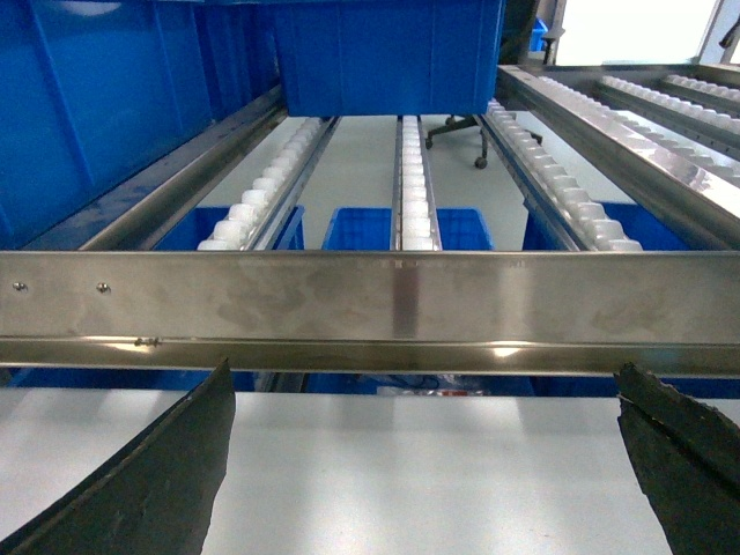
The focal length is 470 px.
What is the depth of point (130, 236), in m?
0.346
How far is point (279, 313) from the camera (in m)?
0.295
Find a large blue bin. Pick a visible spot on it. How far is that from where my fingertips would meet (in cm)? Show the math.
Where the fingertips would meet: at (418, 392), depth ≈ 10.0 cm
Large blue bin: at (355, 57), depth ≈ 69.0 cm
Ahead = object depth - fingertip depth = 69.0 - 10.0 = 59.0 cm
Right of the fingertips ≈ -4.2 cm
Down from the fingertips ≈ -36.7 cm
Straight-line distance = √(ahead² + right² + down²) = √(59.0² + (-4.2)² + (-36.7)²) = 69.6 cm
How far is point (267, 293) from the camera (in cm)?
28.7
